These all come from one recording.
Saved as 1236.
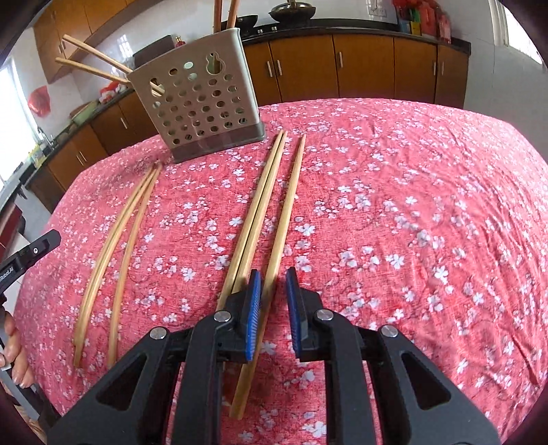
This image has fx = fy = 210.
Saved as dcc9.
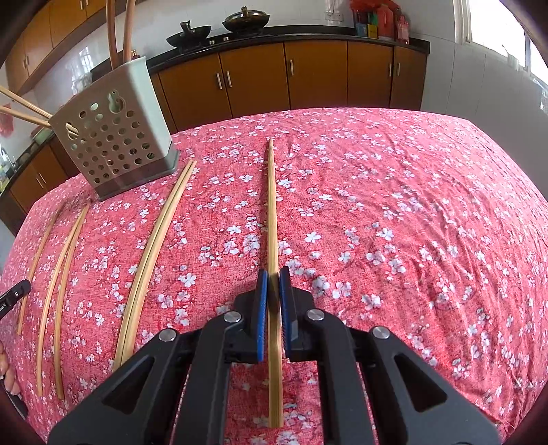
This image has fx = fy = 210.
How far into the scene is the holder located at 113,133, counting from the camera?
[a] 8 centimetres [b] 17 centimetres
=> b
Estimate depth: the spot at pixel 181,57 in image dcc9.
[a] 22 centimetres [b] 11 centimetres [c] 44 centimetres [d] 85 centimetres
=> d
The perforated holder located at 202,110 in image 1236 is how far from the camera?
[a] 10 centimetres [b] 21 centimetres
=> b
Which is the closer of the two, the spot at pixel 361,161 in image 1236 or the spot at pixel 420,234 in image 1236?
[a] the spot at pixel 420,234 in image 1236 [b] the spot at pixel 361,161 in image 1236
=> a
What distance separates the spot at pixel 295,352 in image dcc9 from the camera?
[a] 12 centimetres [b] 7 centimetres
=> b
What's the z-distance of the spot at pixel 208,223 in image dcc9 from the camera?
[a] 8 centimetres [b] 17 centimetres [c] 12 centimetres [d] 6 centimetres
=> b
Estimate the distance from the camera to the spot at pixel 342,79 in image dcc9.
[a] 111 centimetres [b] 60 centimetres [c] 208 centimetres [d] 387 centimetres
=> a
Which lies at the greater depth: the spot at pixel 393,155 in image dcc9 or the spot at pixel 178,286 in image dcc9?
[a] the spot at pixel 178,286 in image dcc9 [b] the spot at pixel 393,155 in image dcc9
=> b
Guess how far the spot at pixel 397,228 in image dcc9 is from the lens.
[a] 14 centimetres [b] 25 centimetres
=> a
